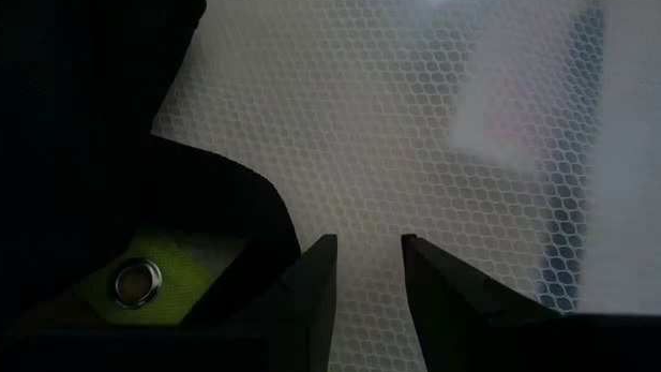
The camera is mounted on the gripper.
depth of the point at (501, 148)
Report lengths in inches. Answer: About 5.8 inches from the camera.
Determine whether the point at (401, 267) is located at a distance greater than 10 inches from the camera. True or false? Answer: False
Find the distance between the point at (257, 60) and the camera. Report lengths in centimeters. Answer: I'd estimate 14.4 centimeters.
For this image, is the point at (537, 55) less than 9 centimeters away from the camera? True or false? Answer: False
